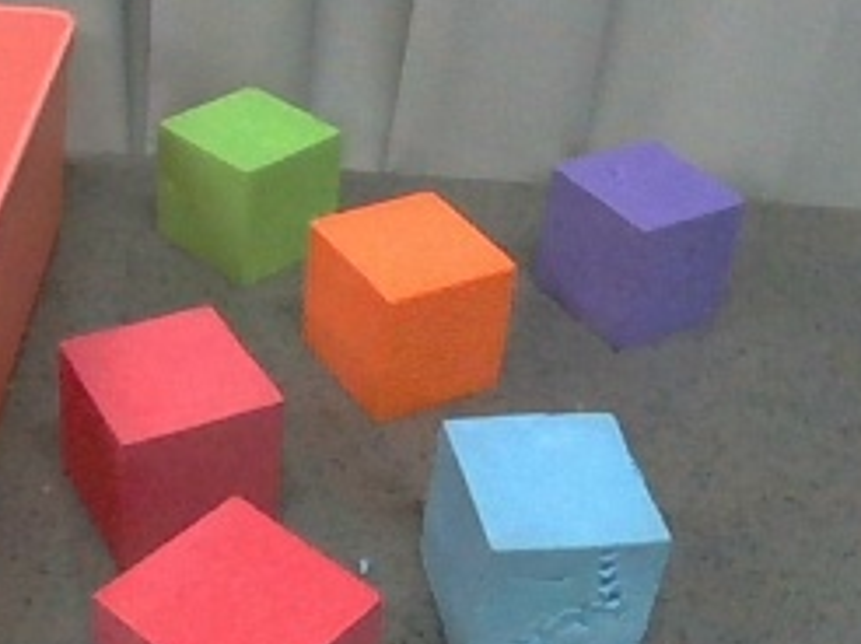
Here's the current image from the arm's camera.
1. Moving the purple cube at pixel (638, 239) and the pink cube at pixel (239, 642) only sideways so that one eclipses the other as seen from the camera, which gets eclipsed, the purple cube at pixel (638, 239) or the pink cube at pixel (239, 642)?
A: the purple cube
B: the pink cube
A
2. If the aim is to nudge the purple cube at pixel (638, 239) so it ends up nearer the pink cube at pixel (239, 642), should the gripper contact the purple cube at pixel (638, 239) on its right or left side from the camera's perspective?
A: left
B: right
B
3. If this image had been mistakenly mirrored left-to-right, on which side of the pink cube at pixel (239, 642) would the purple cube at pixel (638, 239) appear, left or right?
A: right
B: left
B
